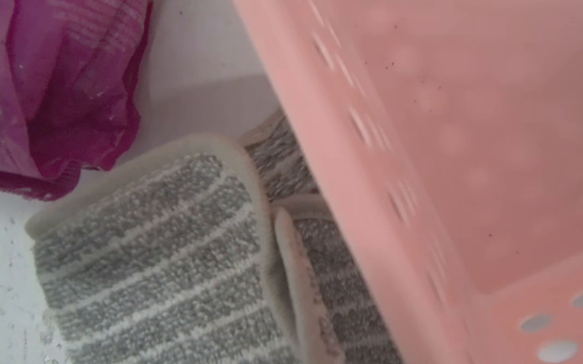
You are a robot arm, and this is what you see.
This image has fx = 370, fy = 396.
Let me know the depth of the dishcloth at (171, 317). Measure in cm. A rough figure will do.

roughly 12 centimeters

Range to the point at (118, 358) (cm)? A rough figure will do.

roughly 13 centimeters

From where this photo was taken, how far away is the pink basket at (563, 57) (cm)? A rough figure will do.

roughly 11 centimeters

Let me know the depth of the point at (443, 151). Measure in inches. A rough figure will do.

roughly 5 inches

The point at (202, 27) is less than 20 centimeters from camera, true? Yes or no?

yes

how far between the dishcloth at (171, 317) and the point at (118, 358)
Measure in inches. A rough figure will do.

roughly 1 inch

